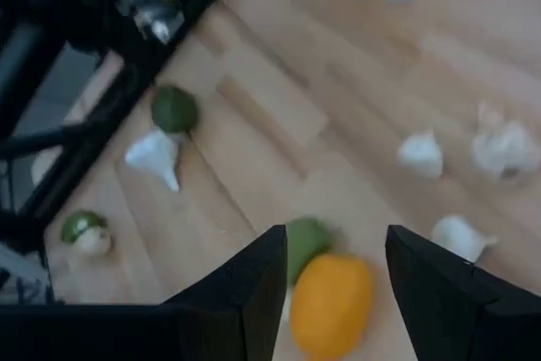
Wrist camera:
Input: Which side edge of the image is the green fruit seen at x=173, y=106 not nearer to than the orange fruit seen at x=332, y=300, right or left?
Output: right
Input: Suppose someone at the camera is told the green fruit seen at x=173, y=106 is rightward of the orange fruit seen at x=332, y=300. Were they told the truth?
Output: no
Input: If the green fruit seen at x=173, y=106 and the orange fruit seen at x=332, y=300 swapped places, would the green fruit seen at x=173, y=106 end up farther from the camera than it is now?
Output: no
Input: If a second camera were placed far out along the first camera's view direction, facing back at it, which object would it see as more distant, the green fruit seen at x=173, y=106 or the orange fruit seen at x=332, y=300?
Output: the orange fruit
